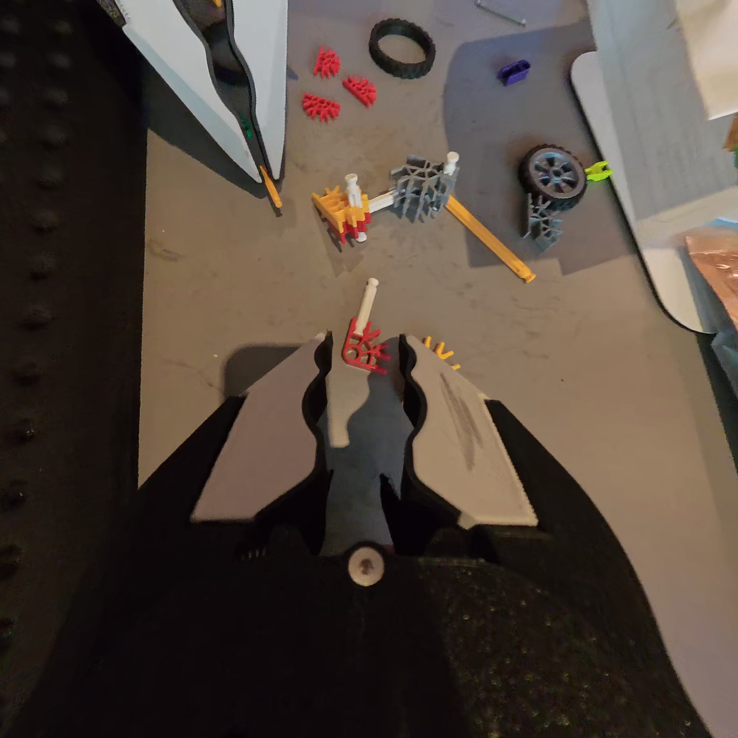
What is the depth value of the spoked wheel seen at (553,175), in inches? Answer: 7.8 in
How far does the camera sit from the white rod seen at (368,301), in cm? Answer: 16.2 cm
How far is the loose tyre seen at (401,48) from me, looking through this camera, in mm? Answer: 214 mm
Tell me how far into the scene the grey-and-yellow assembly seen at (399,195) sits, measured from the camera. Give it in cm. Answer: 17.3 cm
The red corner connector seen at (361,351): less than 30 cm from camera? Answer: Yes
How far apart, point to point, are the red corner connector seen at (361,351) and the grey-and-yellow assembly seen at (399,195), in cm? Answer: 9.2 cm
